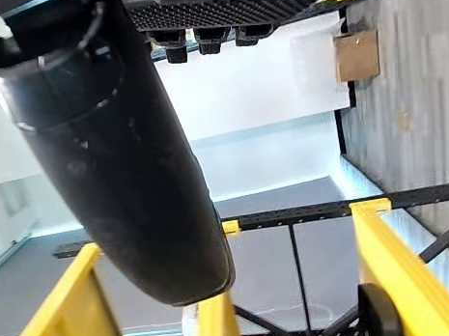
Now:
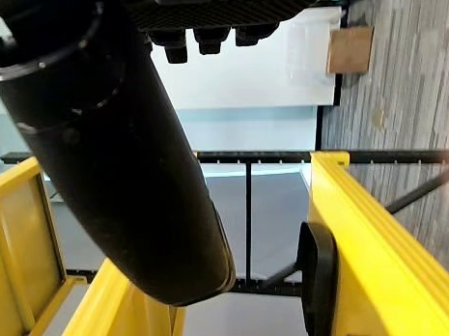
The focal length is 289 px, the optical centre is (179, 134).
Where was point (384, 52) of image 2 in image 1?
[394, 54]
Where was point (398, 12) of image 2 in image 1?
[399, 14]
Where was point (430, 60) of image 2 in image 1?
[444, 63]
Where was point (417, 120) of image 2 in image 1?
[444, 121]
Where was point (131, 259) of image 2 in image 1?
on the gripper
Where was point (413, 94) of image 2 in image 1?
[434, 95]
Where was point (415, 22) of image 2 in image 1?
[421, 26]
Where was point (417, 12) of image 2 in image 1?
[421, 16]
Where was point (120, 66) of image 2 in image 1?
on the gripper
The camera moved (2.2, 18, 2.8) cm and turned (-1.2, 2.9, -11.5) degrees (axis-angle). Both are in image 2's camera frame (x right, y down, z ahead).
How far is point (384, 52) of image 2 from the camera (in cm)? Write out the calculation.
In image 1: (394, 54)
Lens distortion: small
With the camera's turn undone = (394, 54) rotated by (1.2, -2.9, 11.5) degrees = (385, 92)
Parallax in y = 92 - 52 = 40 px
Pixels from centre = 92 - 134 = -42 px
Depth = (focal length * move down - pixels from centre * move ahead) / parallax = (289 * 18 - (-42) * 2.8) / 40 = (5202 - (-117.6)) / 40 = 5319.6 / 40 = 133.0 cm
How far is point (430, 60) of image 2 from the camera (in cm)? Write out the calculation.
In image 1: (444, 63)
Lens distortion: small
With the camera's turn undone = (444, 63) rotated by (1.2, -2.9, 11.5) degrees = (428, 111)
Parallax in y = 111 - 60 = 51 px
Pixels from centre = 111 - 134 = -23 px
Depth = (focal length * move down - pixels from centre * move ahead) / parallax = (289 * 18 - (-23) * 2.8) / 51 = (5202 - (-64.4)) / 51 = 5266.4 / 51 = 103.3 cm
